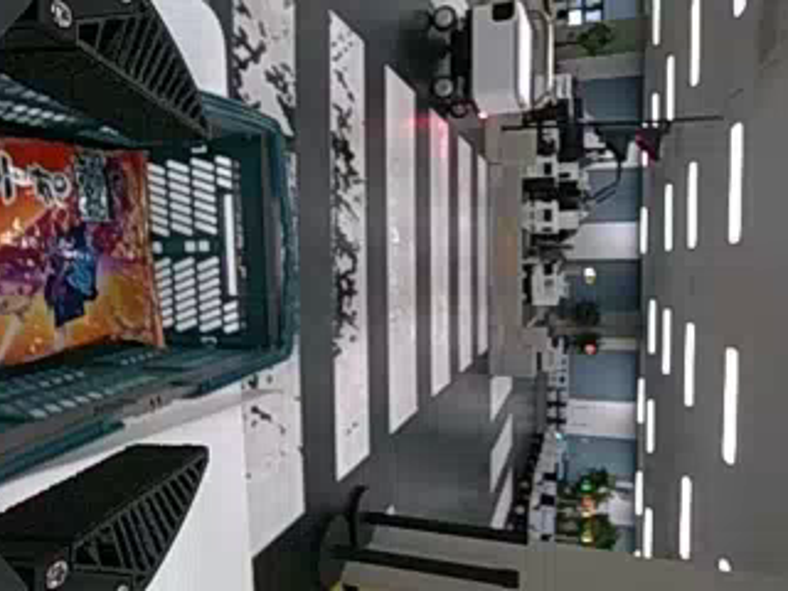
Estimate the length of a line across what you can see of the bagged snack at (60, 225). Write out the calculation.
True span ≈ 14.7 cm
Opposite edges: (59, 144), (63, 351)
Apparent span = √((63 - 59)² + (351 - 144)²) = 207 px
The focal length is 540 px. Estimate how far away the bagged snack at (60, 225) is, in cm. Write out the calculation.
Depth = focal length · true span / apparent span = 540 · 14.7 / 207 = 38.3 cm
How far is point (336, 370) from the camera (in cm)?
258.8
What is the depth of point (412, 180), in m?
3.647
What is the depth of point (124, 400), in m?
0.311
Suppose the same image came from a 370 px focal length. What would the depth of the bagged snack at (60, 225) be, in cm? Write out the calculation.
Depth = focal length · true span / apparent span = 370 · 14.7 / 207 = 26.3 cm
